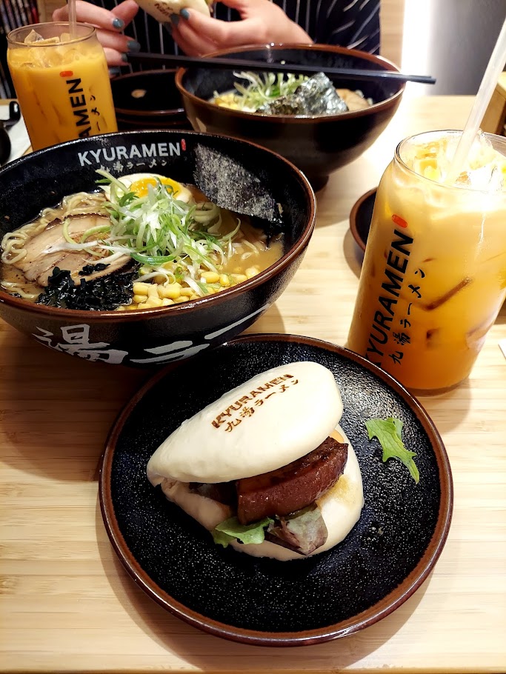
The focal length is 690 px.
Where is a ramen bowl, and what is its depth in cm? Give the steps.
Pixel: (295, 131)
Opposite edges: (182, 98), (391, 115)
Size in pixels = √((391 - 182)² + (115 - 98)²) = 210 px
Physical size ≈ 16.0 cm
Distance from the camera = focal length × physical size / size in pixels = 690 × 16.0 / 210 = 52.6 cm
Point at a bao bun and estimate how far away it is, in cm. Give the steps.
Pixel: (261, 449)
Opposite edges: (147, 471), (342, 431)
Size in pixels = √((342 - 147)² + (471 - 431)²) = 199 px
Physical size ≈ 9.9 cm
Distance from the camera = focal length × physical size / size in pixels = 690 × 9.9 / 199 = 34.3 cm
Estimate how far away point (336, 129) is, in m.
0.50
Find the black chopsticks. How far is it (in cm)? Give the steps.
Pixel: (270, 67)
Opposite edges: (128, 56), (435, 81)
Size in pixels = √((435 - 128)² + (81 - 56)²) = 308 px
Physical size ≈ 24.5 cm
Distance from the camera = focal length × physical size / size in pixels = 690 × 24.5 / 308 = 54.9 cm
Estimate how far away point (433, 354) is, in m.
0.40
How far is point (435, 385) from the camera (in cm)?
41.7
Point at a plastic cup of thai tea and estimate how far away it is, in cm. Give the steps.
Pixel: (61, 82)
Opposite edges: (40, 24), (81, 137)
Size in pixels = √((81 - 40)² + (137 - 24)²) = 120 px
Physical size ≈ 9.4 cm
Distance from the camera = focal length × physical size / size in pixels = 690 × 9.4 / 120 = 54.0 cm
